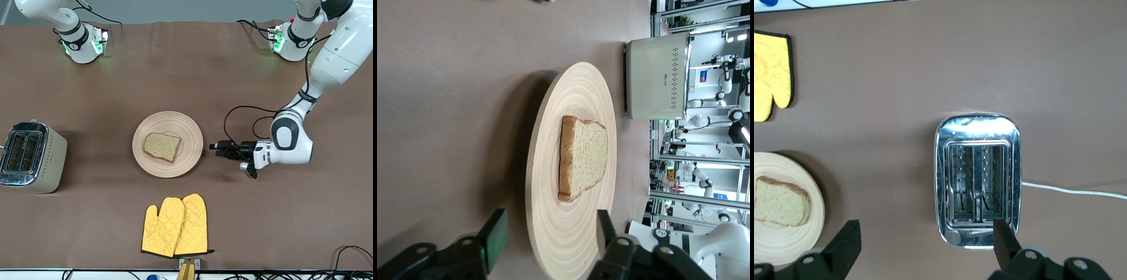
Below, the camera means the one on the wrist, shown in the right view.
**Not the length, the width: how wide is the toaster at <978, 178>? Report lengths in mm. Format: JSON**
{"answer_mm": 154}

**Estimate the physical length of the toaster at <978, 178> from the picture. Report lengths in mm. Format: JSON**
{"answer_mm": 247}

